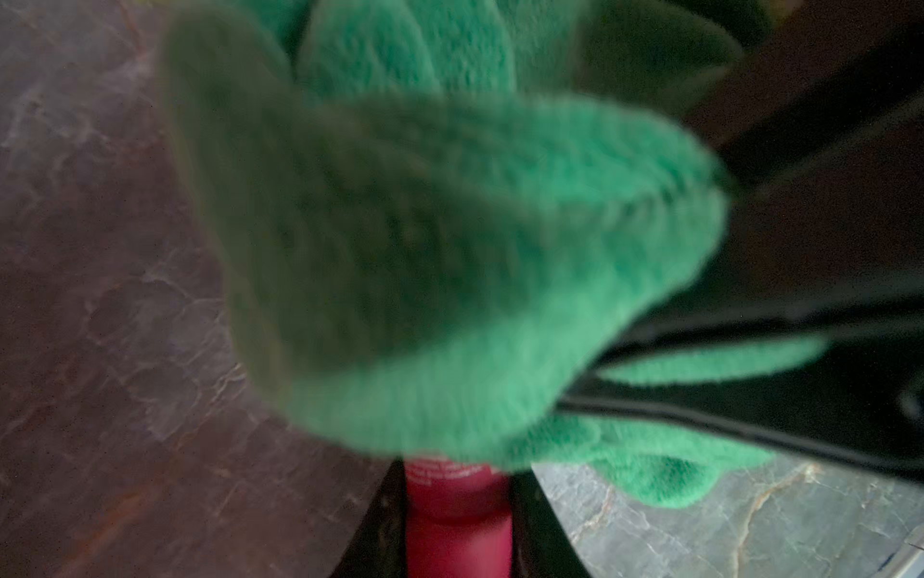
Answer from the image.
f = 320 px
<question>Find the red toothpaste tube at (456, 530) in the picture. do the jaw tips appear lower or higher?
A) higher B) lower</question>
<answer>A</answer>
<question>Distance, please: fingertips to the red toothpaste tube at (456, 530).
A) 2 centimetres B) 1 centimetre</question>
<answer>A</answer>
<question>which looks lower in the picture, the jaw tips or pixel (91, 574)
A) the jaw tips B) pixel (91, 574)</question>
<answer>B</answer>
